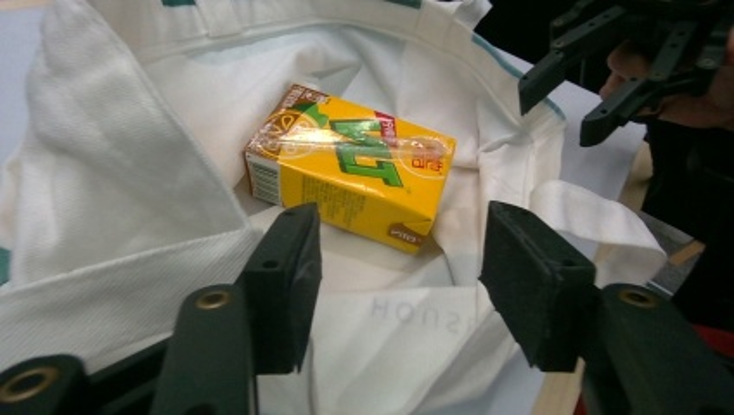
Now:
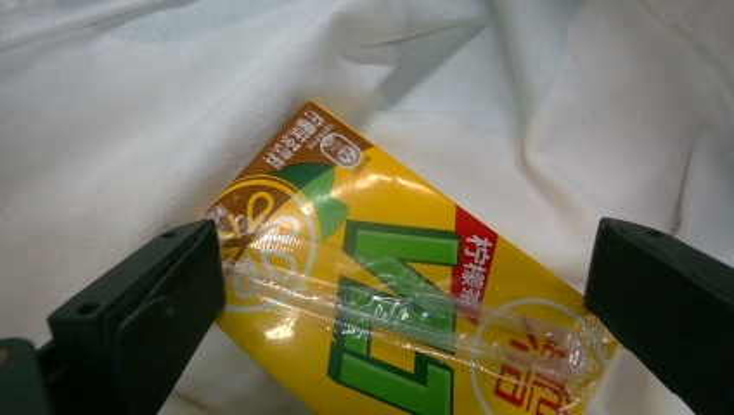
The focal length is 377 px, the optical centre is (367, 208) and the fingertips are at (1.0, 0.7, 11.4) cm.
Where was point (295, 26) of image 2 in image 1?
[275, 62]
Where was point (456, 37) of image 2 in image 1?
[347, 74]
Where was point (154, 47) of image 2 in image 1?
[209, 67]
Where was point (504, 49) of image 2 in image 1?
[373, 75]
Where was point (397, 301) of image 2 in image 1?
[361, 144]
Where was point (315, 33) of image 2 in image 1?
[287, 62]
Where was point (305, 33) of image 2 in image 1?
[283, 62]
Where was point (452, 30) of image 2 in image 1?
[345, 70]
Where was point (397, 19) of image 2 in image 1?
[321, 58]
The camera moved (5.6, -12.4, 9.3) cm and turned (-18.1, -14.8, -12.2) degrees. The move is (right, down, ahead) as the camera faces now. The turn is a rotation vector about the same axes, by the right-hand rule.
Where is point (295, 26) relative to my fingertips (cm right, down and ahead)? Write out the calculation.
Match in image 1: (275, 62)
Lens distortion: small
With the camera's turn undone = (275, 62) rotated by (18.1, 14.8, 12.2) degrees = (419, -104)
Disparity in y = -104 - 26 = -130 px
Pixels from centre = -104 - 208 = -312 px
Depth = (focal length · move down - pixels from centre · move ahead) / disparity = (377 · (-12.4) - (-312) · 9.3) / (-130) = (-4674.8 - (-2901.6)) / (-130) = -1773.2 / (-130) = 13.6 cm
Right of the camera = (x - centre x) · depth / focal length = (295 - 367) · 13.6 / 377 = -2.6 cm
Down from the camera = (y - centre y) · depth / focal length = (26 - 208) · 13.6 / 377 = -6.6 cm
From the fingertips = (right, down, depth) - fingertips = (-2.6, -6.6, 13.6) - (1.0, 0.7, 11.4) = (-3.6, -7.3, 2.2) cm
Between the fingers? no
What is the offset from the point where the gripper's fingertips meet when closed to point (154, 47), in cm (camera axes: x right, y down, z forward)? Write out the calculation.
Match in image 1: (209, 67)
Lens distortion: small
With the camera's turn undone = (209, 67) rotated by (18.1, 14.8, 12.2) degrees = (345, -102)
Disparity in x = 345 - 154 = 191 px
Pixels from centre = 345 - 367 = -22 px
Depth = (focal length · move right - pixels from centre · move ahead) / disparity = (377 · 5.6 - (-22) · 9.3) / 191 = (2111.2 - (-204.6)) / 191 = 2315.8 / 191 = 12.1 cm
Right of the camera = (x - centre x) · depth / focal length = (154 - 367) · 12.1 / 377 = -6.8 cm
Down from the camera = (y - centre y) · depth / focal length = (47 - 208) · 12.1 / 377 = -5.2 cm
From the fingertips = (right, down, depth) - fingertips = (-6.8, -5.2, 12.1) - (1.0, 0.7, 11.4) = (-7.8, -5.9, 0.7) cm
Between the fingers? no
